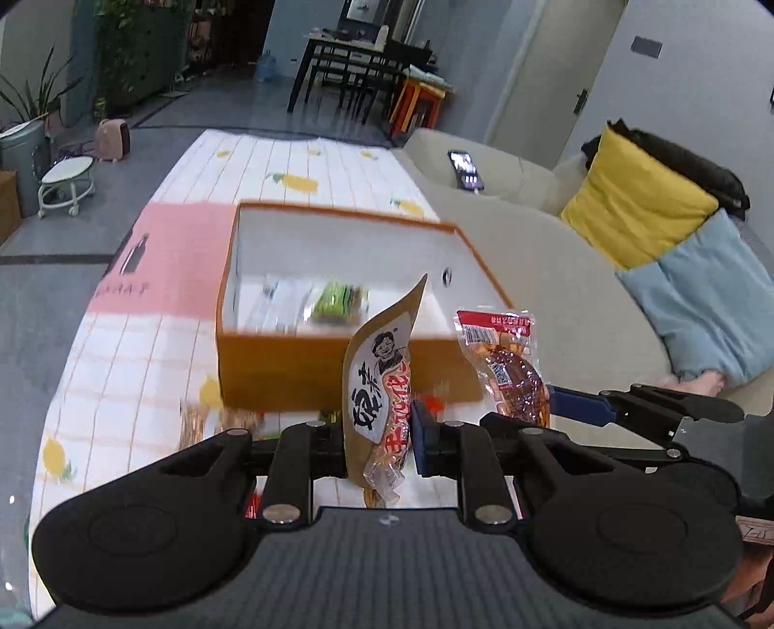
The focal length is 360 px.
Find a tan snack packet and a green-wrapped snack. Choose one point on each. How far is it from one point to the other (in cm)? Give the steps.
Tan snack packet: at (382, 382), depth ≈ 13.8 cm
Green-wrapped snack: at (336, 303), depth ≈ 41.1 cm
Gap across the image ≈ 7.4 cm
Depth gap = 41.1 - 13.8 = 27.3 cm
Straight-line distance = √(gap across the image² + depth gap²) = √(7.4² + 27.3²) = 28.3 cm
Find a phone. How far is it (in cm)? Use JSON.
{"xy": [466, 170], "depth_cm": 99.5}
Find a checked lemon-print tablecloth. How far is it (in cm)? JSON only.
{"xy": [145, 349], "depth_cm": 32.4}
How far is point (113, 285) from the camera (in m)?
0.367
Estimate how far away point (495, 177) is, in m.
1.045
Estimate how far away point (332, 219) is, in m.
0.425
